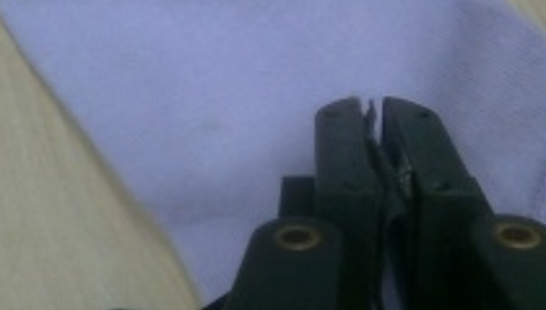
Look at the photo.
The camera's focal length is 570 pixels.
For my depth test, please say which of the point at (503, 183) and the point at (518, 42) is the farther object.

point at (518, 42)

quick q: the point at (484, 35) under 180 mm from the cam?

Yes.

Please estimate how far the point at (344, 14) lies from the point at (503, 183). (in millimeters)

51

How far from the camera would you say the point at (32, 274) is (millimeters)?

116

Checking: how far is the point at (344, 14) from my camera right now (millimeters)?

125

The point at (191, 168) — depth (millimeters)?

120

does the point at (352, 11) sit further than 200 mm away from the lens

No.

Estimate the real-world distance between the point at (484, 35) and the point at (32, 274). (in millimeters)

106

